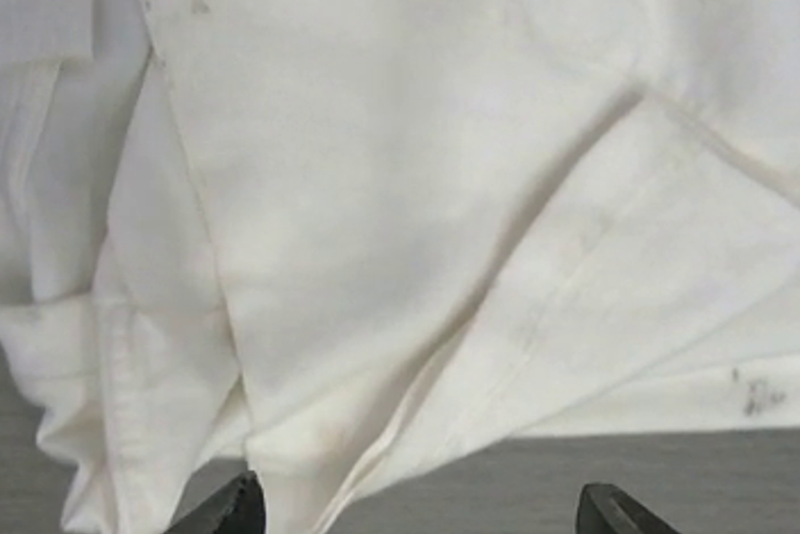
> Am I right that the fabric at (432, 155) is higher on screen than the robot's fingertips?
yes
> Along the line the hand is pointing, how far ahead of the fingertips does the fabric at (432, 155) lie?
roughly 13.4 centimetres
